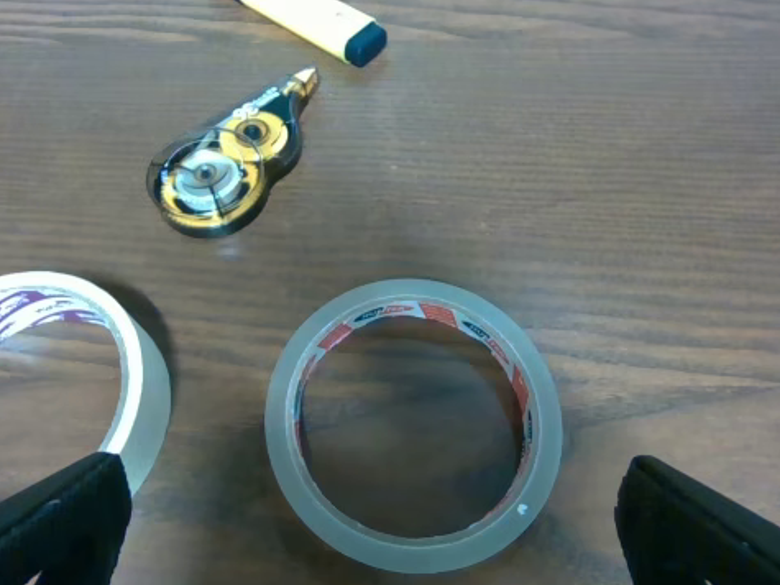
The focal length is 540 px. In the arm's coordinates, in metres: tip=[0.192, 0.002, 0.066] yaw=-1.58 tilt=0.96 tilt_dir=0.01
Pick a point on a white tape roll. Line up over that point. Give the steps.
White tape roll: at (20, 301)
Going straight down, the gripper lands at: (370, 523)
Gap right in the image ≈ -0.125 m
Gap up in the image ≈ 0.072 m
Image right, in the arm's axes = (cos(yaw), sin(yaw)) = (cos(-1.58), sin(-1.58)) = (-0.009, -1.000)
Image up, in the arm's axes = (-sin(yaw), cos(yaw)) = (1.000, -0.009)
Move = gap right × image right + gap up × image up = -0.125 × (-0.009, -1.000) + 0.072 × (1.000, -0.009) = (0.073, 0.124) m
Target = tip + move = (0.192, 0.002) + (0.073, 0.124) = (0.265, 0.126) m
Distance to move = √(0.073² + 0.124²) = 0.144 m
Already lined up (within 0.02 m)? 0.144 ≥ 0.02, so no
